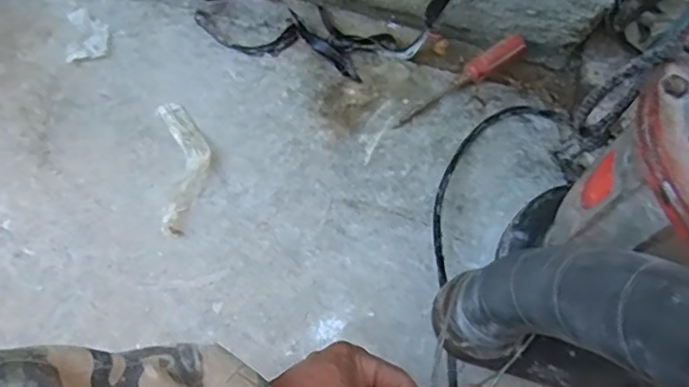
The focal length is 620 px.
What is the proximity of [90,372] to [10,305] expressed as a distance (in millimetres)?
273

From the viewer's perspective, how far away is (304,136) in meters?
0.585

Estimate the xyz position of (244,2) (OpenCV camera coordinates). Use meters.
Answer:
(-0.105, -0.200, 0.651)

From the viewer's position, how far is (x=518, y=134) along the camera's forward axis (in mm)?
589

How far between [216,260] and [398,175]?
7.15 inches

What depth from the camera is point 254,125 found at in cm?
59.0

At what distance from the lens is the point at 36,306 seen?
51.9 centimetres

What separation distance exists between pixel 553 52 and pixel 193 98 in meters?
0.361

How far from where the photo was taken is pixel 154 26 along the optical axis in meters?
0.625

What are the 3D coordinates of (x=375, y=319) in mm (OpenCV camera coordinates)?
(26, 107, 525)

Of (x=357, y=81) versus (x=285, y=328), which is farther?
(x=357, y=81)

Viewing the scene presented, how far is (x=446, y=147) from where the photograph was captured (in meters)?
0.584

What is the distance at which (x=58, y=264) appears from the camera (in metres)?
0.541

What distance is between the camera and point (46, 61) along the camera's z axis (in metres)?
0.605

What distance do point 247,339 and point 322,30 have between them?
1.060ft

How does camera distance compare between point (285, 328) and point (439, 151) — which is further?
point (439, 151)

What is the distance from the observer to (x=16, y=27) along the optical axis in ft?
2.055

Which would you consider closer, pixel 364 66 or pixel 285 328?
pixel 285 328

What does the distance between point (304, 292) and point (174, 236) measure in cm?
12.7

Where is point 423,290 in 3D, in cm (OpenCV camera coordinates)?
(6.8, 8.4, 53.4)

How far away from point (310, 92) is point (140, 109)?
0.165 m
